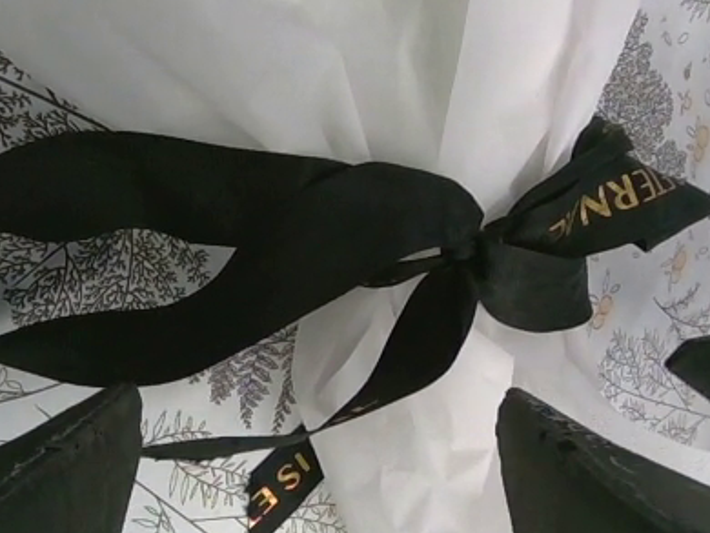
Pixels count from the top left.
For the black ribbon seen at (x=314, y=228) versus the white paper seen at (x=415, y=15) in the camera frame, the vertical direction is down.
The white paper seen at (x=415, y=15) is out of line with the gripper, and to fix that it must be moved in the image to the left.
